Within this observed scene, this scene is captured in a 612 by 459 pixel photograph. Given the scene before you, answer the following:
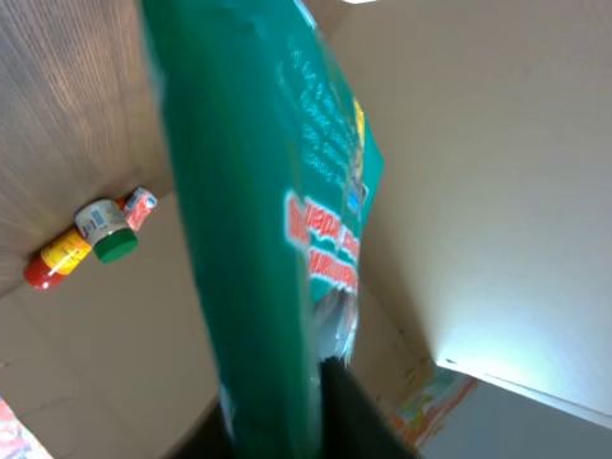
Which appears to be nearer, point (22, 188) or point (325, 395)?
point (325, 395)

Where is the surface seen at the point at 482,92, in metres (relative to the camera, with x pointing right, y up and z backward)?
(0.202, 0.157, -0.477)

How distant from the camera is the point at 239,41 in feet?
0.21

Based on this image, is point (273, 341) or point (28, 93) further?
point (28, 93)

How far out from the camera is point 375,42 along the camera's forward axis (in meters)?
0.56

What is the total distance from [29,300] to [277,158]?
977 mm

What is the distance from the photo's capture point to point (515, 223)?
552 millimetres

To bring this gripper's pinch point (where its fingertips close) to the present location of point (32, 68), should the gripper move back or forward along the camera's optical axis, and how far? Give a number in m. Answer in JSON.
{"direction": "forward", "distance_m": 0.174}

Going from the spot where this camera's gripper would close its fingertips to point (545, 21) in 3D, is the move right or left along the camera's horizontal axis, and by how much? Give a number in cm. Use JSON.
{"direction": "right", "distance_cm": 22.2}

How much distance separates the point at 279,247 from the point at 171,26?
36 millimetres

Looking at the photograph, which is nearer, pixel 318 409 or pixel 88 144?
pixel 318 409

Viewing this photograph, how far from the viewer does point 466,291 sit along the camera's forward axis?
2.451 ft

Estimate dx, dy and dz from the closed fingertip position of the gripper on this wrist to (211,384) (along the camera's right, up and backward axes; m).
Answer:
(-0.214, -0.320, -0.842)

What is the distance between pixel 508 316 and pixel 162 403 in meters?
0.73

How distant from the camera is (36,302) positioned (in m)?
0.84

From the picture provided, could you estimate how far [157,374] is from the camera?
2.974ft

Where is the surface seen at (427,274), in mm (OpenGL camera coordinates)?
(238, -89, -817)

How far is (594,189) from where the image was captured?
17.14 inches

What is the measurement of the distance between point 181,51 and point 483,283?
0.71 meters

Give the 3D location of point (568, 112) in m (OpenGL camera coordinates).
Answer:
(0.259, 0.115, -0.412)

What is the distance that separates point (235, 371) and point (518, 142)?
1.636ft

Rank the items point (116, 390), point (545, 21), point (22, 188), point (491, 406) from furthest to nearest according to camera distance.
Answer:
point (491, 406) → point (116, 390) → point (22, 188) → point (545, 21)

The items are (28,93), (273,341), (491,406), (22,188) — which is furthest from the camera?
(491,406)

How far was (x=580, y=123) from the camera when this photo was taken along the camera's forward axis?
0.41 metres

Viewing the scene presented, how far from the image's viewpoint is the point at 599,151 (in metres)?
0.41

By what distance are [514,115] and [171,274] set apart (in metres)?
0.75

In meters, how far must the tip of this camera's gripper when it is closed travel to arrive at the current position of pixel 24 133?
0.35
